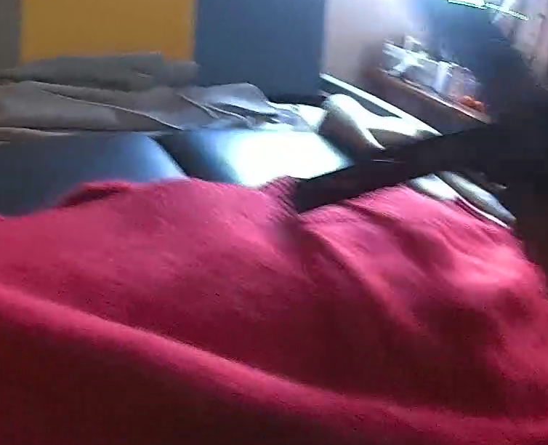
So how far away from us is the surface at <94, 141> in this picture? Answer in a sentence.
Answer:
From where the picture was taken, the surface at <94, 141> is about 45.6 centimeters away.
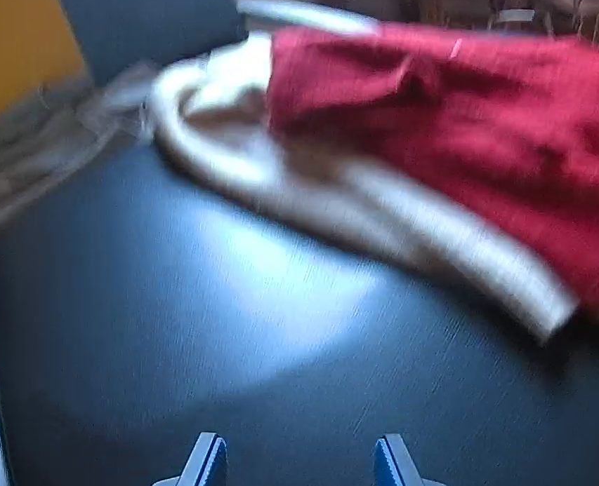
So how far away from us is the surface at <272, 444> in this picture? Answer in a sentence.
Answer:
From where the picture was taken, the surface at <272, 444> is about 21.3 centimeters away.
